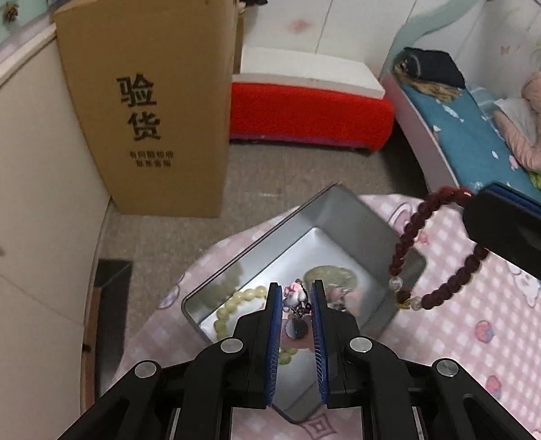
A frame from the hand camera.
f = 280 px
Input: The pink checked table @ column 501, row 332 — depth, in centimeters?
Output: 21.2
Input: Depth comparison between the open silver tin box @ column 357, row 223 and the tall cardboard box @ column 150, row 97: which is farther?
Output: tall cardboard box
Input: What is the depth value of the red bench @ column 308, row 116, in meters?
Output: 1.130
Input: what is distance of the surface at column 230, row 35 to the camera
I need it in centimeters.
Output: 59.6
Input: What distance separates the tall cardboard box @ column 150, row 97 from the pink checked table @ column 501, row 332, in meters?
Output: 0.836
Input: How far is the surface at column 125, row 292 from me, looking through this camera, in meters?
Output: 0.874
